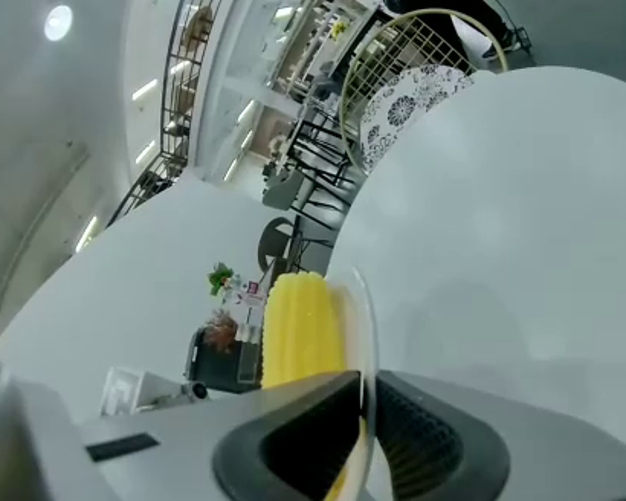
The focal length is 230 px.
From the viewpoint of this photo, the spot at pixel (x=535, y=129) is 13cm away.
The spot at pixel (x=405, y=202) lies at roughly 28cm from the camera.
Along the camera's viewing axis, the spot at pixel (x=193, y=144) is 486cm out.
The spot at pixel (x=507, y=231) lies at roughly 14cm from the camera.
